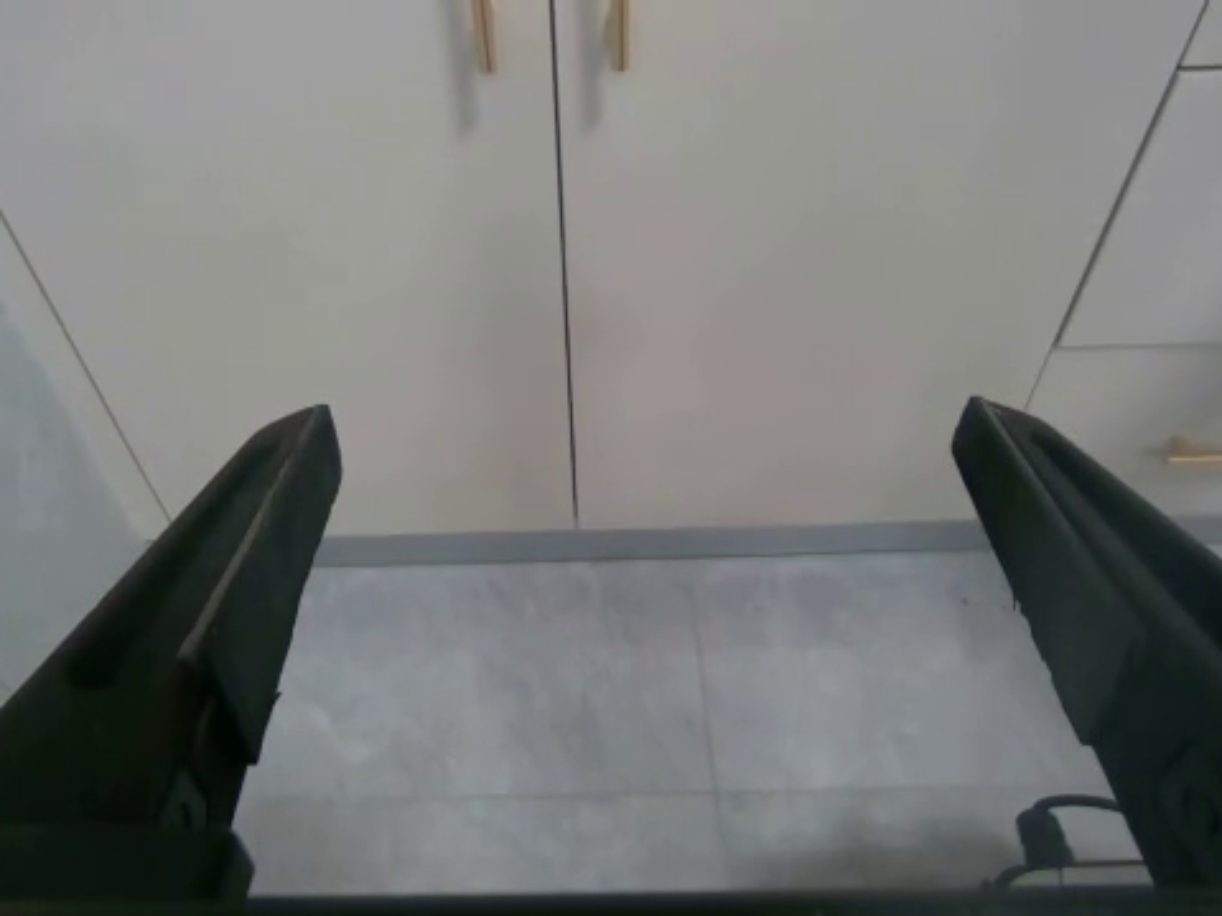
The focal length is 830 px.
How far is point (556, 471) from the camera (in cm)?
82.6
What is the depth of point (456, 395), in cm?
74.8
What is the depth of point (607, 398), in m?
0.76
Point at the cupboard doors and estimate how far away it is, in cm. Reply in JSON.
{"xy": [798, 230], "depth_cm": 64.1}
